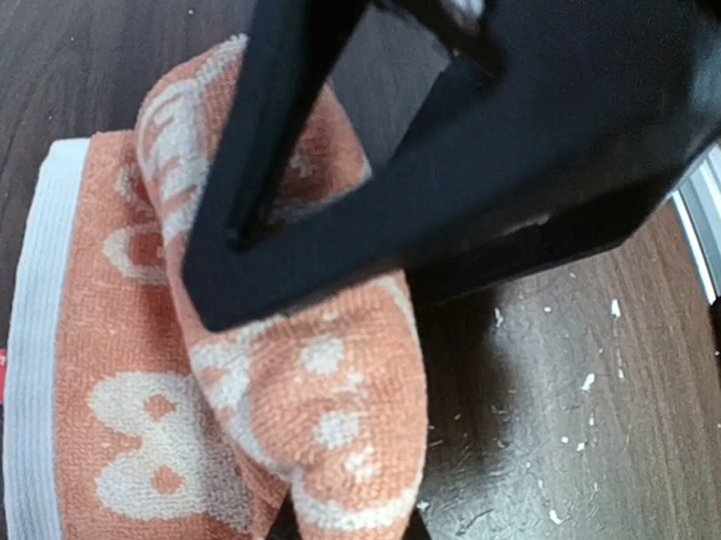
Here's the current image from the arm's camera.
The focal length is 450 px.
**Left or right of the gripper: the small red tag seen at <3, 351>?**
Left.

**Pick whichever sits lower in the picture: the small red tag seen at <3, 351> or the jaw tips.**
The jaw tips.

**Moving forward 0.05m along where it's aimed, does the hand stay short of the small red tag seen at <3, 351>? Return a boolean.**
False

